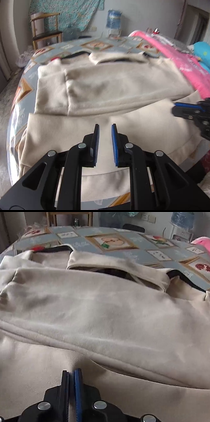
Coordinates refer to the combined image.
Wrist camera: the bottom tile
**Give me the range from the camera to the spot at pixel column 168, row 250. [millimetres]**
473

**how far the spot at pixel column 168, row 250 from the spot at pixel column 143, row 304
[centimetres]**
34.3

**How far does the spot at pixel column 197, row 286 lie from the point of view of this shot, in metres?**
0.313

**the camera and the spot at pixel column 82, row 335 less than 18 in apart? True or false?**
true

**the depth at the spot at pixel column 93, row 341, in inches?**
7.0

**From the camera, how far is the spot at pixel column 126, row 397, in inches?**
5.2

